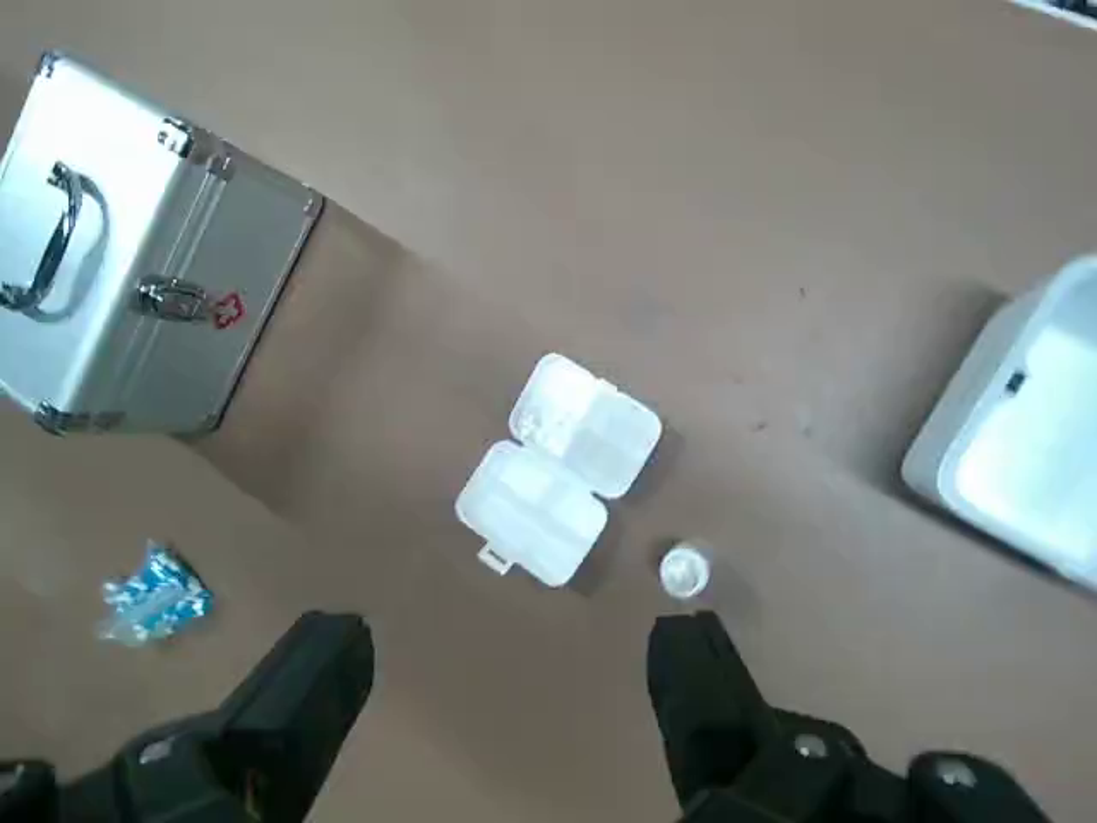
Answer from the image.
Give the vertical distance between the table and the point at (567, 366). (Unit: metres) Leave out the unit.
0.018
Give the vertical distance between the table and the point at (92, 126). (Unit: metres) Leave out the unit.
0.160
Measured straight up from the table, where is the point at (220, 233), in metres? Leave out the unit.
0.098
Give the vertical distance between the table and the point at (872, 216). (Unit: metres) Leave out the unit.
0.000
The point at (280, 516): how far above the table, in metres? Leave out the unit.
0.000
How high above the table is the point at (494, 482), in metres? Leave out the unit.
0.015
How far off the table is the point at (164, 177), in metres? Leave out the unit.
0.154
